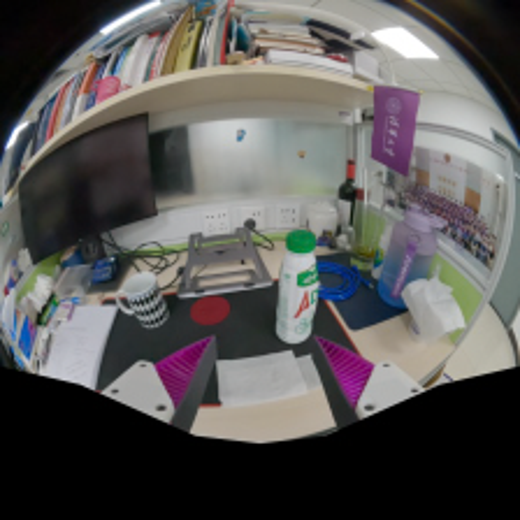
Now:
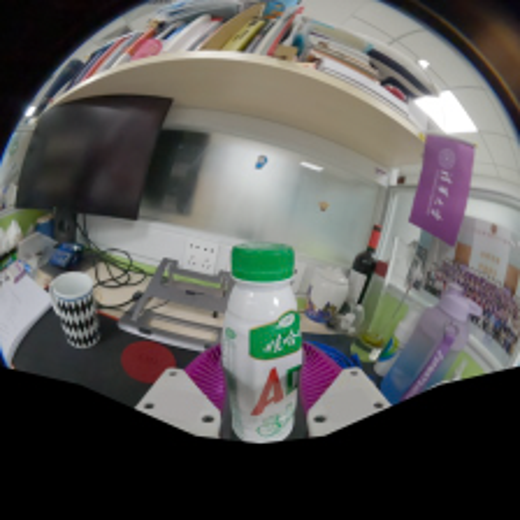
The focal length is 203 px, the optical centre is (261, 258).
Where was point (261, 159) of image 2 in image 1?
[239, 132]
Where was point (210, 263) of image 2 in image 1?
[226, 225]
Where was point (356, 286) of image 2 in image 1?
[344, 211]
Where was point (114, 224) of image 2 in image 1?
[137, 224]
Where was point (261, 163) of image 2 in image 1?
[240, 136]
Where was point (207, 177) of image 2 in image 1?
[201, 160]
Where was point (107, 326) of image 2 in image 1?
[170, 300]
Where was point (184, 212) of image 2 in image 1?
[192, 194]
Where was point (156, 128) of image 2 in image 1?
[145, 137]
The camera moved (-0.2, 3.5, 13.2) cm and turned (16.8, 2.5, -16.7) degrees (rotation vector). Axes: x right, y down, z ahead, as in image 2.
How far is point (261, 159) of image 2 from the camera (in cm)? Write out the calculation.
Same point in image 1: (239, 132)
Lens distortion: too large to triangulate
Depth ≈ 47.4 cm
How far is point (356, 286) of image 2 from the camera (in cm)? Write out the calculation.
Same point in image 1: (344, 211)
Lens distortion: too large to triangulate
Depth ≈ 49.2 cm
